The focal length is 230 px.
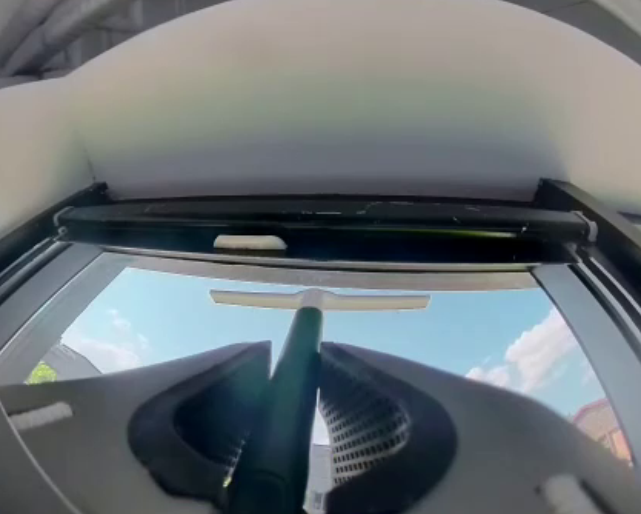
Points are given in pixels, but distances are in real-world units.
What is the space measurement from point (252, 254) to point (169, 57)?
0.327 meters

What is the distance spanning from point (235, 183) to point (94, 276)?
0.334 meters

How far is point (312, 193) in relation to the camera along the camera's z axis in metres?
0.353

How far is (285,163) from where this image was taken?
327mm

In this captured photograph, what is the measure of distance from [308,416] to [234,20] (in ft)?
1.328

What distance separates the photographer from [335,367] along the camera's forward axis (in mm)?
96

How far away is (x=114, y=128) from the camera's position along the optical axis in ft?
0.975

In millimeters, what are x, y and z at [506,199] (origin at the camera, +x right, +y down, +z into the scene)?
(307, -87, 324)

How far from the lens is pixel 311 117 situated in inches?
11.14

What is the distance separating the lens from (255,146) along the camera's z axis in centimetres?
31.4

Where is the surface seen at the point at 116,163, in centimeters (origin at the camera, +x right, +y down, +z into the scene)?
(-40.9, -18.0, 34.3)

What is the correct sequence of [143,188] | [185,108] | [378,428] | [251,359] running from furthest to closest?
[143,188] → [185,108] → [251,359] → [378,428]

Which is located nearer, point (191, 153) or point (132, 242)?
point (132, 242)

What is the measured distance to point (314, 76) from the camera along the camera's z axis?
0.249 m

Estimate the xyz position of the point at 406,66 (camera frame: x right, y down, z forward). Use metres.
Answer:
(0.114, -0.234, 0.231)

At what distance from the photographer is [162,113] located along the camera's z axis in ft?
0.928

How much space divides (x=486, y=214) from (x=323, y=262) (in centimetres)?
18.1

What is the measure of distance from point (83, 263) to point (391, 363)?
1.705 feet

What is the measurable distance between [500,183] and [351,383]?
1.270ft

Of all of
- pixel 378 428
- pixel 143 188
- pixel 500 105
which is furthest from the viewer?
pixel 143 188

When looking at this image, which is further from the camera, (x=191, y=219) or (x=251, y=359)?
(x=191, y=219)

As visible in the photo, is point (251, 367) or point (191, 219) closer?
point (251, 367)

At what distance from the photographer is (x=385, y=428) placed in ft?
0.228
